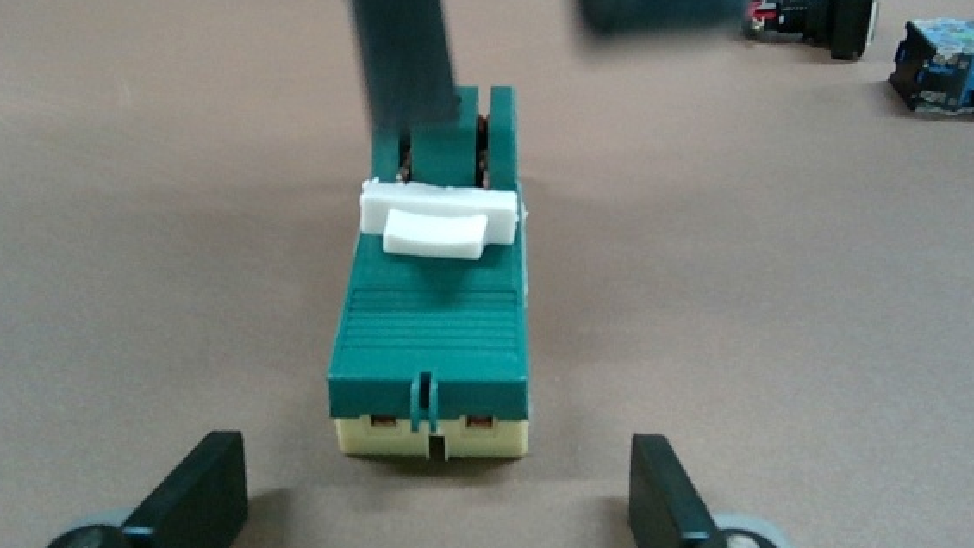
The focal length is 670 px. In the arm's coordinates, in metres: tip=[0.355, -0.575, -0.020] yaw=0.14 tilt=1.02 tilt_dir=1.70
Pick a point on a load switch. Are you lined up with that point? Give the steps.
Load switch: at (431, 328)
Going straight down, the gripper lands at: (435, 475)
Offset right in the picture ≈ 0.001 m
Offset up in the picture ≈ 0.013 m
Picture right, in the arm's axes = (cos(yaw), sin(yaw)) = (cos(0.14), sin(0.14)) = (0.990, 0.140)
Picture up, in the arm's axes = (-sin(yaw), cos(yaw)) = (-0.140, 0.990)
Move = offset right · picture right + offset up · picture up = 0.001 · (0.990, 0.140) + 0.013 · (-0.140, 0.990) = (-0.001, 0.013) m
New position = tip + move = (0.355, -0.575) + (-0.001, 0.013) = (0.354, -0.562) m
Distance to move = √((-0.001)² + 0.013²) = 0.013 m
Lined up (within 0.02 m)? 0.013 < 0.02, so yes
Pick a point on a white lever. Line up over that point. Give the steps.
White lever: at (440, 221)
Going straight down, the gripper lands at: (435, 475)
Offset right in the picture ≈ 0.002 m
Offset up in the picture ≈ 0.038 m
Picture right, in the arm's axes = (cos(yaw), sin(yaw)) = (cos(0.14), sin(0.14)) = (0.990, 0.140)
Picture up, in the arm's axes = (-sin(yaw), cos(yaw)) = (-0.140, 0.990)
Move = offset right · picture right + offset up · picture up = 0.002 · (0.990, 0.140) + 0.038 · (-0.140, 0.990) = (-0.003, 0.038) m
New position = tip + move = (0.355, -0.575) + (-0.003, 0.038) = (0.352, -0.537) m
Distance to move = √((-0.003)² + 0.038²) = 0.038 m
Lined up already (within 0.02 m)? 0.038 ≥ 0.02, so no
